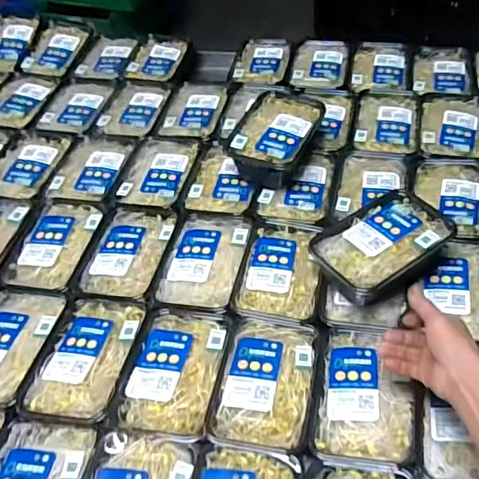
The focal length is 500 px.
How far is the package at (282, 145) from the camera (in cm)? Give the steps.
Edge pixels: (301, 94), (247, 181)
Physical size ≈ 17.3 cm
Size in the image = √((301 − 247)² + (181 − 94)²) = 102 px
Depth = focal length × physical size ÷ size in the image = 500 × 17.3 ÷ 102 = 84.8 cm
